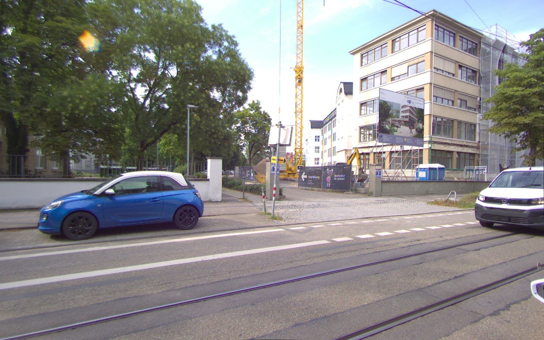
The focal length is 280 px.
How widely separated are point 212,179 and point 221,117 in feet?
48.0

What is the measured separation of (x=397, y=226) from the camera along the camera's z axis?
25.6 feet

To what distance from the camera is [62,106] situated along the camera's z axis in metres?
14.6

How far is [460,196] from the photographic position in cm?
1715

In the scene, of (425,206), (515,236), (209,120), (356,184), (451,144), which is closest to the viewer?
(515,236)

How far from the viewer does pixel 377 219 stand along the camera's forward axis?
9.07 m

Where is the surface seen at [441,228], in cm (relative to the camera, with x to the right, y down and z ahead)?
(451, 147, 752)

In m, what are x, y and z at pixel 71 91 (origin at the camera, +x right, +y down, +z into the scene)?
(-10.51, -4.01, 14.45)

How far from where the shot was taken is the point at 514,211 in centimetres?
787

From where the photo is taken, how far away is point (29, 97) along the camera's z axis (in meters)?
15.3

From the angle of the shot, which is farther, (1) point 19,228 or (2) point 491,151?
(2) point 491,151

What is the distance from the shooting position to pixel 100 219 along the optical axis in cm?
635

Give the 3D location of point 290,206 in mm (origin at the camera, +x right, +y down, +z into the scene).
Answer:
(672, 1330, 11359)

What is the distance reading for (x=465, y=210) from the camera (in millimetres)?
11815

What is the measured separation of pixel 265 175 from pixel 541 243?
33.3 ft

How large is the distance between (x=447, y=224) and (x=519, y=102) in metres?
17.1

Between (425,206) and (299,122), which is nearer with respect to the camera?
(425,206)

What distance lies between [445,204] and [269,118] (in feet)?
112

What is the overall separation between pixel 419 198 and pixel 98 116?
18654mm

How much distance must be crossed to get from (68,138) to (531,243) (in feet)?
67.7

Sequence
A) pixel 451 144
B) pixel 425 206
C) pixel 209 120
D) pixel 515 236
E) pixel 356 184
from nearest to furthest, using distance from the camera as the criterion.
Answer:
pixel 515 236 < pixel 425 206 < pixel 209 120 < pixel 356 184 < pixel 451 144

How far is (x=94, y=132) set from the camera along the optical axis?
56.8 feet

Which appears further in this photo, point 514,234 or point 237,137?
point 237,137
